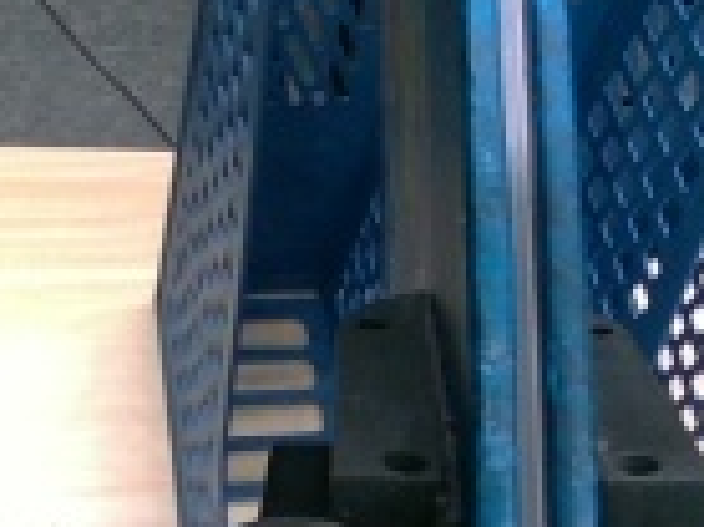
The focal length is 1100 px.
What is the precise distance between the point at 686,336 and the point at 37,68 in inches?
43.86

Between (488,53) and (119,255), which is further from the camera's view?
(119,255)

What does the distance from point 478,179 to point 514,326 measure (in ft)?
0.04

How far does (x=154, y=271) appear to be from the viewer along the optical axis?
21.80 inches

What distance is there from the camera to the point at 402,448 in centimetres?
8.5

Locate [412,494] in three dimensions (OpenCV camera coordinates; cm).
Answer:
(0.5, 1.7, 8.0)

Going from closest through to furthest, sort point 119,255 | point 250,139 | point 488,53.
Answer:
point 488,53, point 250,139, point 119,255

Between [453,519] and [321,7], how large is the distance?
356 mm

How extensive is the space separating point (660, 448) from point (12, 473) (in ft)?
1.43

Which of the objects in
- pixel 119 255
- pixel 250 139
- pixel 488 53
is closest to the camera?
pixel 488 53

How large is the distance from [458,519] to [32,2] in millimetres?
1545

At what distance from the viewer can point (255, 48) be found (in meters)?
0.32

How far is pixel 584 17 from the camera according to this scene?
44.2 cm

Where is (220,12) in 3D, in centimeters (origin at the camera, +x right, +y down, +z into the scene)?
(-4.3, -8.2, 37.0)

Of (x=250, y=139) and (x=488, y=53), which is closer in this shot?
(x=488, y=53)

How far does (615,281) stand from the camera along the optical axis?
447 mm

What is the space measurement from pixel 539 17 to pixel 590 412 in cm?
3.3

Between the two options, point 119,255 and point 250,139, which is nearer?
point 250,139

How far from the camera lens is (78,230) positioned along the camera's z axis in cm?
55.9

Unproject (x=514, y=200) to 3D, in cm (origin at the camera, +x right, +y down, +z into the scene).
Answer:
(1.3, -0.5, 8.6)

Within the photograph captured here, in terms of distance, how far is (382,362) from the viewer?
0.10 m

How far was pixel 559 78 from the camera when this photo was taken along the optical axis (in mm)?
89

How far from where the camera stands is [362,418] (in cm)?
8.9
